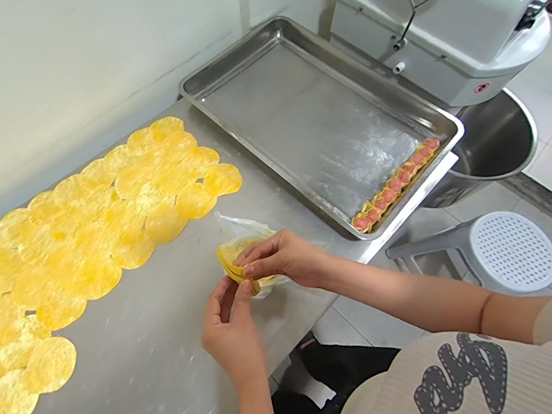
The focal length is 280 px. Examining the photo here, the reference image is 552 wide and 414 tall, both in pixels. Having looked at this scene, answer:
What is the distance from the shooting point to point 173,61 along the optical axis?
2.208 ft

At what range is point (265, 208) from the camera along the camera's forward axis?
603mm

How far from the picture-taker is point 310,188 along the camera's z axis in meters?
0.631

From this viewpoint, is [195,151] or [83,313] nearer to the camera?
[83,313]

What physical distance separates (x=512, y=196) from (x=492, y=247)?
0.818m

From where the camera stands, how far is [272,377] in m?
1.165

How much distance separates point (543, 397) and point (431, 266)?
1363 millimetres

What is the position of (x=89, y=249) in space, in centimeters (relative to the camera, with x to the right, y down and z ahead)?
(-37.8, 8.6, 55.0)

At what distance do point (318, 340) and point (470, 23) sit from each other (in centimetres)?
118.1

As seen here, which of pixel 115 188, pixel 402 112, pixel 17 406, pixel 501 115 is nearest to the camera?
pixel 17 406

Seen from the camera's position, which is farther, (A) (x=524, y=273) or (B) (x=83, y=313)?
(A) (x=524, y=273)

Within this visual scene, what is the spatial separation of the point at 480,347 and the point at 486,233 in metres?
0.939

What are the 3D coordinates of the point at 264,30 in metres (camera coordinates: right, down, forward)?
(-0.034, -0.505, 0.793)

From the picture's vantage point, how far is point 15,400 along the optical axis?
1.472ft

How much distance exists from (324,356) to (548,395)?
108.7 centimetres

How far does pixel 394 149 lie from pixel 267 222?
35.9 cm

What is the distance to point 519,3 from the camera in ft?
1.982

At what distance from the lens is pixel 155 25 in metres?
0.605

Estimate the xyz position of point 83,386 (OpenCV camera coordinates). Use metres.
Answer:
(-0.327, 0.304, 0.462)

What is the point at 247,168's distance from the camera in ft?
2.126

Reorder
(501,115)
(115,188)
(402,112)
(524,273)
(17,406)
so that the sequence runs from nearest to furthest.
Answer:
1. (17,406)
2. (115,188)
3. (402,112)
4. (524,273)
5. (501,115)

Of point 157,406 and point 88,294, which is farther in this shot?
point 88,294

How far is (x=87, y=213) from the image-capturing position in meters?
0.580
